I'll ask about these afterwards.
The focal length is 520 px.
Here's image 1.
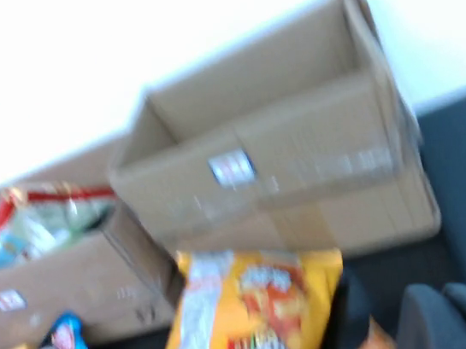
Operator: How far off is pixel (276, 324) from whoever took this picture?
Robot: 455 mm.
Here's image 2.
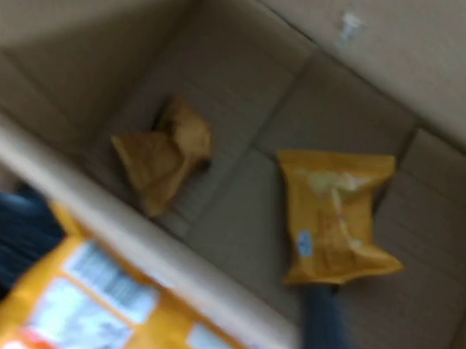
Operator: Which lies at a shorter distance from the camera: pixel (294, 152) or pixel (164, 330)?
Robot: Pixel (164, 330).
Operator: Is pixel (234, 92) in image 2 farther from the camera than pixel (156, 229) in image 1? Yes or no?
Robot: No.
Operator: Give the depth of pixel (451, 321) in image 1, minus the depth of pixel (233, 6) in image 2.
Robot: -261 mm.
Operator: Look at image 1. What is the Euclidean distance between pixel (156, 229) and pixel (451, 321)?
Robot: 489 mm.
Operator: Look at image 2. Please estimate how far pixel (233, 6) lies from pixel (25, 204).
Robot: 191 mm.
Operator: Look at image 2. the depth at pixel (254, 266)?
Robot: 331 mm.
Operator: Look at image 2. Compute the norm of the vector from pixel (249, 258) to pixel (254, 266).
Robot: 6 mm.
